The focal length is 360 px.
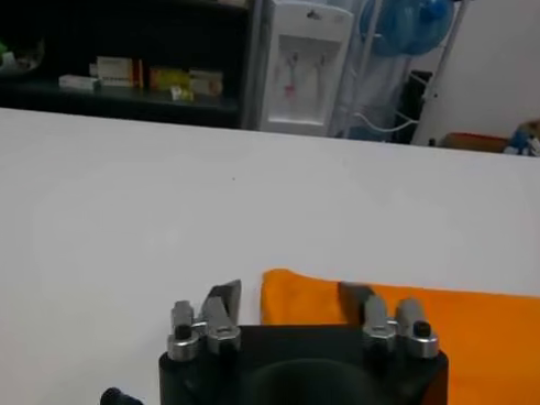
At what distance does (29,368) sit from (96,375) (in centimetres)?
3.1

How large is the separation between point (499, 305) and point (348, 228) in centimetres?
12.1

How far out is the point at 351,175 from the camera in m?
0.386

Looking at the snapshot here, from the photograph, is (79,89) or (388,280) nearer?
(388,280)

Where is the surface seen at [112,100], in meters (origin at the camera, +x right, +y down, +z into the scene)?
(-0.620, -0.400, 1.427)

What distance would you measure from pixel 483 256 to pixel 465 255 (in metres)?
0.016

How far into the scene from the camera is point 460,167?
446 millimetres

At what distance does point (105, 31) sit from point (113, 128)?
1391 mm

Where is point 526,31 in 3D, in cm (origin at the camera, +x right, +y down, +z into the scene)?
(128.7, -85.7, 178.7)

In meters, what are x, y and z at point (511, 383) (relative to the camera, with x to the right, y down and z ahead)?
(0.133, 0.099, 0.194)

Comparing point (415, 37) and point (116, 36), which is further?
point (116, 36)

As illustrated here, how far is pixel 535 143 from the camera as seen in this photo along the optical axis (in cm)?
177.3

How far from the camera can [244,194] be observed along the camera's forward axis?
0.325m

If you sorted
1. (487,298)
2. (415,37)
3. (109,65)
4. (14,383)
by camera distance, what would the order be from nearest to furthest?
(14,383) → (487,298) → (415,37) → (109,65)

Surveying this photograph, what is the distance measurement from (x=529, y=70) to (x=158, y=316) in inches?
92.81

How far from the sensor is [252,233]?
0.280 meters

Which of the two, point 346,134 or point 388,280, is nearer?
point 388,280

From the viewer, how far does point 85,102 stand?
1418 mm

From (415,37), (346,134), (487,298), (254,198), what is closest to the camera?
(487,298)

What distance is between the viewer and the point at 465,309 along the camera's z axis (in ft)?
0.781

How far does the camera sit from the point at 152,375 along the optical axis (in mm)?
176

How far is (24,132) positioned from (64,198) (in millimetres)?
137

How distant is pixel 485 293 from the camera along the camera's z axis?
0.254 metres
